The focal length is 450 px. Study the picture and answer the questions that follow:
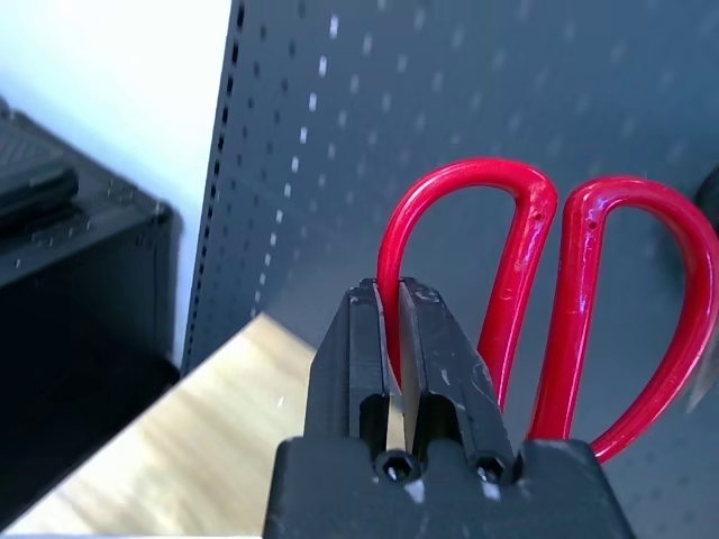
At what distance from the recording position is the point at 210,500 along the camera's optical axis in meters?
0.29

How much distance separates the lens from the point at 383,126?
27.5cm

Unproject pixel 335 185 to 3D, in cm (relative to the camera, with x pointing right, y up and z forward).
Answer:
(-1.6, 5.8, 31.2)

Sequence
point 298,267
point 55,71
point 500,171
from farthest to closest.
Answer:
point 55,71, point 298,267, point 500,171

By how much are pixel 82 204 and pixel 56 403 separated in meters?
0.30

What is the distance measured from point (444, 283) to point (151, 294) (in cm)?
56.5

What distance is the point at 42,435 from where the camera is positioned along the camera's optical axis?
2.130 ft

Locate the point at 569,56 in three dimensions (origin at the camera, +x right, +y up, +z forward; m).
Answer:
(0.103, 0.103, 0.213)

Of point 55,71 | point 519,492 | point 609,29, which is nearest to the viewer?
point 519,492

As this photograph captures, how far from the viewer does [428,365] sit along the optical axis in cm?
8.4

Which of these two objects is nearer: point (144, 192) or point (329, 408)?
point (329, 408)

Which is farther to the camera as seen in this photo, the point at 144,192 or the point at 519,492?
the point at 144,192

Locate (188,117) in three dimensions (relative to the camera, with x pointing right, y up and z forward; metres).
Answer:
(-0.209, 0.187, 0.544)

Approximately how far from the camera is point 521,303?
0.362 feet

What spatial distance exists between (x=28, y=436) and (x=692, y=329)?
0.79 metres

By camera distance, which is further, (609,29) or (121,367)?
(121,367)

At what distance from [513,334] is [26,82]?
0.84 meters

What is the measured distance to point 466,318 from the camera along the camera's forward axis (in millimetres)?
310

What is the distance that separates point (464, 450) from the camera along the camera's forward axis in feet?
0.21

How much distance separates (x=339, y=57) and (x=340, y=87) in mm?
17

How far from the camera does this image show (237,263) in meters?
0.40

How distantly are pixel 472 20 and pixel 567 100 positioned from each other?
64 mm

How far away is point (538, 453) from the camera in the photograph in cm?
6.4
